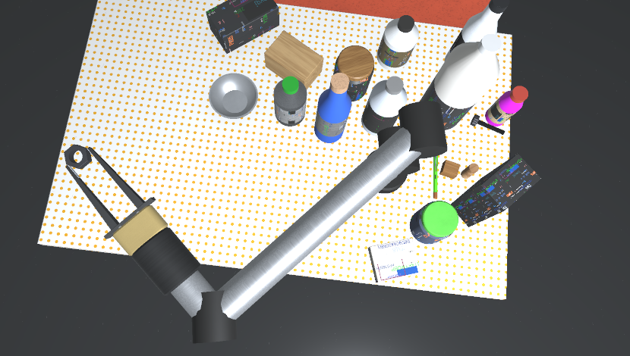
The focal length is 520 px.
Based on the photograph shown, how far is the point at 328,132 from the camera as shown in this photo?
3.289ft

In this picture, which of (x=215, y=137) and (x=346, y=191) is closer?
(x=346, y=191)

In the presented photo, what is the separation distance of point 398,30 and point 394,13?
1.645ft

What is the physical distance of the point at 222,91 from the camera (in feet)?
3.499

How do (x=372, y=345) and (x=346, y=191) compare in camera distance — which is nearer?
(x=346, y=191)

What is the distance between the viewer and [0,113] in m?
1.886

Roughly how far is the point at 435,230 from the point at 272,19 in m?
0.539

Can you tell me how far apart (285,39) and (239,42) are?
0.105 m

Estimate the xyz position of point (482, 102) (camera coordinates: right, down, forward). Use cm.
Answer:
(35.2, -15.9, 110.2)

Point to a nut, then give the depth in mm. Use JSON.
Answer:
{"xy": [70, 154], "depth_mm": 785}

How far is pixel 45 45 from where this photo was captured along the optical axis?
77.20 inches

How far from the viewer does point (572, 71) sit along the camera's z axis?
2050 millimetres

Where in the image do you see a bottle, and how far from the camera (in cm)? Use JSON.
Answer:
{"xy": [398, 43], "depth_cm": 101.1}

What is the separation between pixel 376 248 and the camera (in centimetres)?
98.6

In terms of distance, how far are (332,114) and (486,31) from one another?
12.89 inches

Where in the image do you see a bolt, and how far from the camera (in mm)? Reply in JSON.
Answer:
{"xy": [486, 125], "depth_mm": 1073}

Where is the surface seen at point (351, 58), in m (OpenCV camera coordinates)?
(0.069, -0.225, 0.988)

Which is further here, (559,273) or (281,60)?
(559,273)

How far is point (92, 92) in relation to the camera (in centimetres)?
106.2

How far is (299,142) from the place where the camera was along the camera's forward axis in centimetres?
105.9
